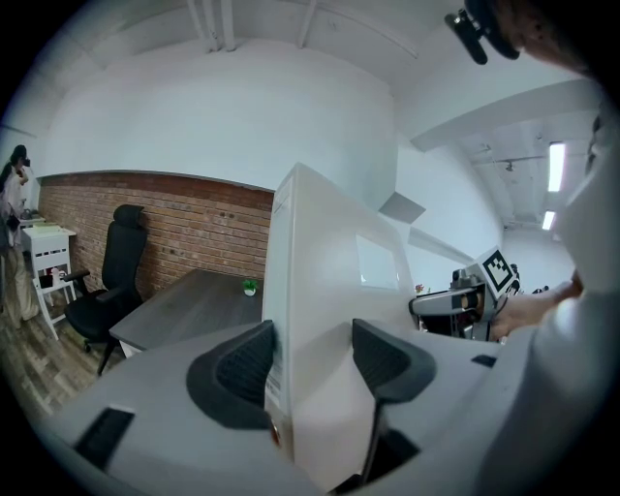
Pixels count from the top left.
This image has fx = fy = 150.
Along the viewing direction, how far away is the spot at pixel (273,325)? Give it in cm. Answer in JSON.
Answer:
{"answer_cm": 8.8}
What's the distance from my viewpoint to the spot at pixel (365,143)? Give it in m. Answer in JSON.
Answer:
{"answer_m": 1.021}
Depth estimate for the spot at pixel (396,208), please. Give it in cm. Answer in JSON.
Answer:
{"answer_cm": 103.8}
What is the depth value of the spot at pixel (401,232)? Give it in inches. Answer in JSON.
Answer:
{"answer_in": 45.4}
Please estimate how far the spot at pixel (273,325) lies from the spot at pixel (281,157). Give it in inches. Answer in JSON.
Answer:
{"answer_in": 41.8}
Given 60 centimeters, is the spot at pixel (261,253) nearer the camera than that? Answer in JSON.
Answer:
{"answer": false}
